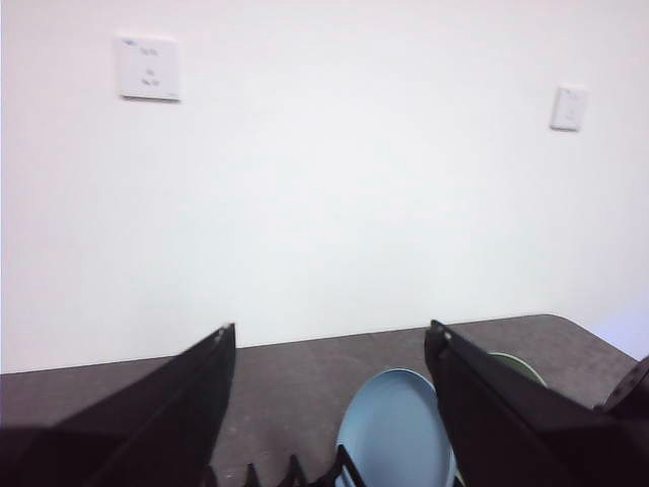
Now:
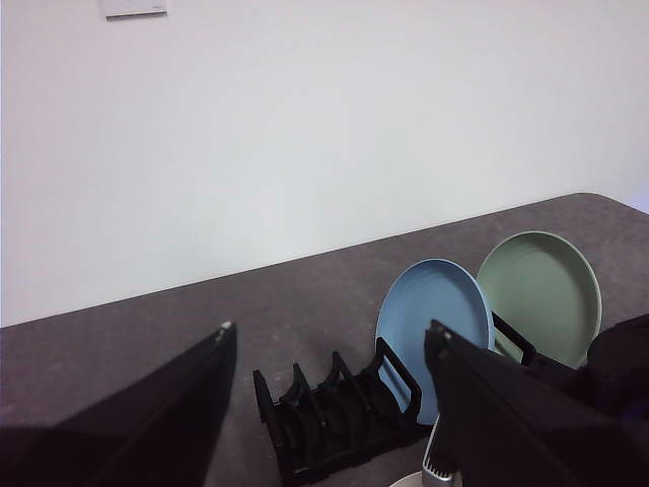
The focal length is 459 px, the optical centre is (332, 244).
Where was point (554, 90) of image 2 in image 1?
[528, 217]
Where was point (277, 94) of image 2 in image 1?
[273, 186]
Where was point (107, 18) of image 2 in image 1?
[123, 97]
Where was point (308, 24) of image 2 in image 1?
[312, 130]
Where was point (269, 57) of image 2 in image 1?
[271, 153]
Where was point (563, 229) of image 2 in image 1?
[530, 349]
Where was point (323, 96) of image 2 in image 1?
[316, 194]
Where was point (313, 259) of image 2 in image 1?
[284, 347]
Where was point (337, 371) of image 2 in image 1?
[292, 477]
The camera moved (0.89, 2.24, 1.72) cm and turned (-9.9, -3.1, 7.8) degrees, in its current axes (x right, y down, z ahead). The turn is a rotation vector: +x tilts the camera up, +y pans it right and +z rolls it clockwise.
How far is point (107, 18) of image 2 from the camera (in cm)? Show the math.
In image 1: (123, 97)
Lens distortion: small
With the camera's turn undone = (123, 97) rotated by (9.9, 3.1, -7.8) degrees = (115, 39)
Parallax in y = 39 - 18 = 21 px
Pixels from centre = 39 - 244 = -205 px
Depth = (focal length × move down - pixels from centre × move ahead) / parallax = (459 × 2.24 - (-205) × 1.72) / 21 = (1028.16 - (-352.6)) / 21 = 1380.76 / 21 = 65.8 cm
